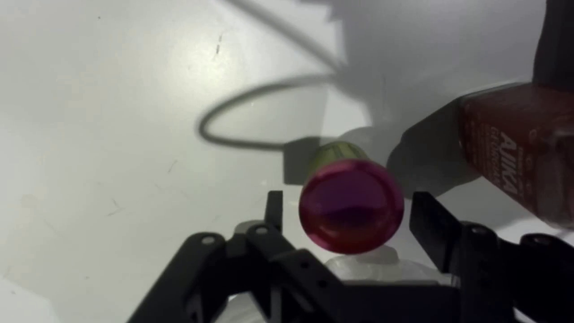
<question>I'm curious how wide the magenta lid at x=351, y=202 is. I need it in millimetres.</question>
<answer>51 millimetres</answer>
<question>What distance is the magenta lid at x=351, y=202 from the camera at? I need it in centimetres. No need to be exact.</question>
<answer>16 centimetres</answer>
